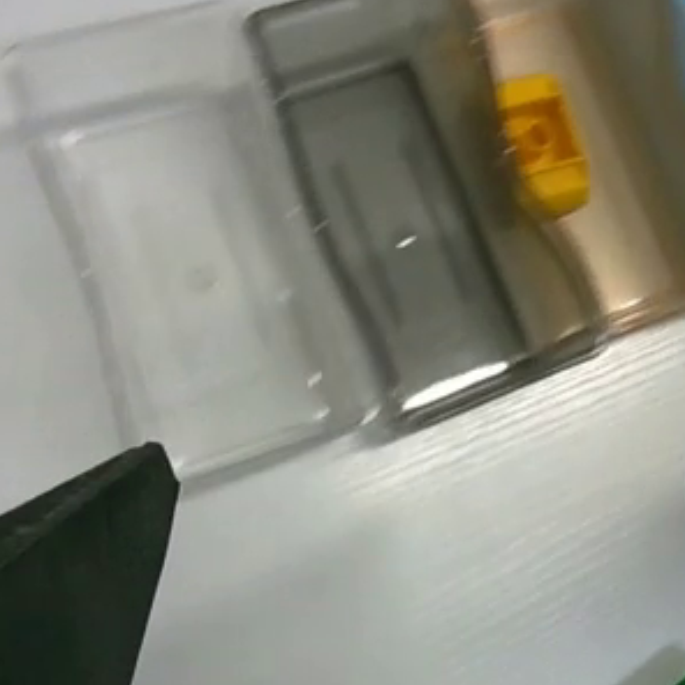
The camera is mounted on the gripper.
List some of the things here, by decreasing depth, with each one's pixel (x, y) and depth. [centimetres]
1. yellow toy block: [551, 160], 38.5 cm
2. clear plastic bin: [156, 146], 37.1 cm

